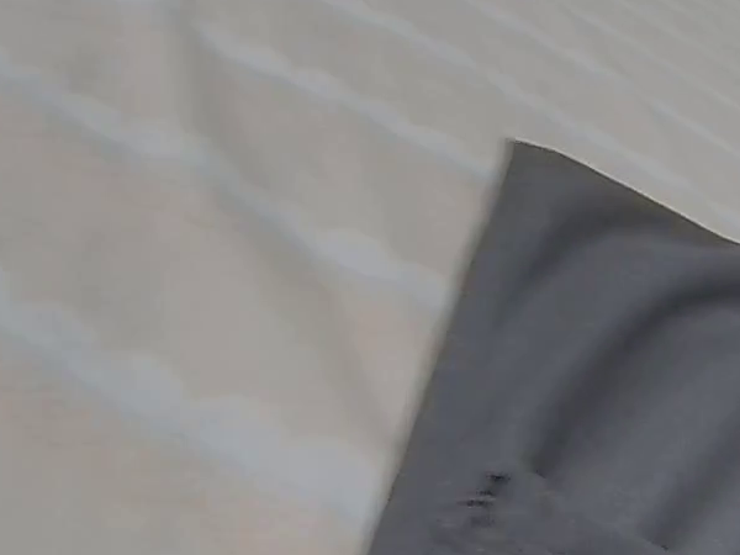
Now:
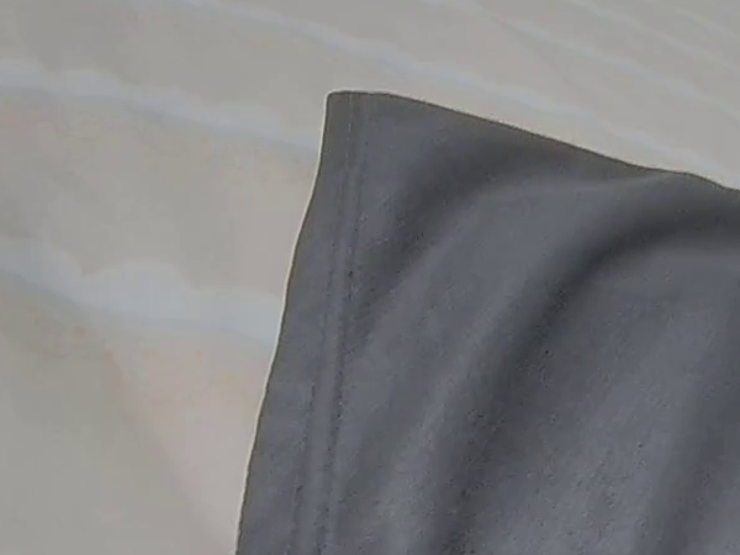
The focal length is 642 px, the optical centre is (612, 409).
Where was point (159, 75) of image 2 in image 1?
[375, 91]
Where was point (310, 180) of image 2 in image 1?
[480, 201]
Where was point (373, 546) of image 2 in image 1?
[493, 453]
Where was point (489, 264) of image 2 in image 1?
[600, 291]
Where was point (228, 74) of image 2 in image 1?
[426, 102]
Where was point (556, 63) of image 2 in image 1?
[676, 140]
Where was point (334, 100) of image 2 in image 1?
[507, 145]
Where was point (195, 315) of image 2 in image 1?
[393, 278]
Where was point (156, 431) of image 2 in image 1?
[359, 348]
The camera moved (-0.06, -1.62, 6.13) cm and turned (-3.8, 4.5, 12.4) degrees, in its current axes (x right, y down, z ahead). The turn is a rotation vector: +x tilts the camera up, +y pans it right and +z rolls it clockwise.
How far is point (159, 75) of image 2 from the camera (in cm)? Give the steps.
Same point in image 1: (375, 91)
Lens distortion: too large to triangulate
Depth by eye ~ 16.8 cm
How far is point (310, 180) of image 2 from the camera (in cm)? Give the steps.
Same point in image 1: (480, 201)
Lens distortion: too large to triangulate
Depth by eye ~ 16.9 cm
